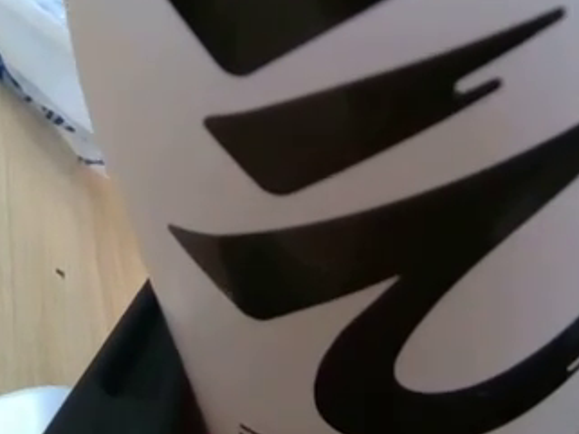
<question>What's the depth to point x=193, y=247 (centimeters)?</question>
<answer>6.0 cm</answer>
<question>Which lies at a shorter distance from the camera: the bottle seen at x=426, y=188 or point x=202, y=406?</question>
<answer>The bottle seen at x=426, y=188</answer>
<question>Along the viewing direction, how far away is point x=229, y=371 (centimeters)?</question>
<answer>7.0 cm</answer>
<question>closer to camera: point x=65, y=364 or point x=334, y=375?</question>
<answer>Point x=334, y=375</answer>
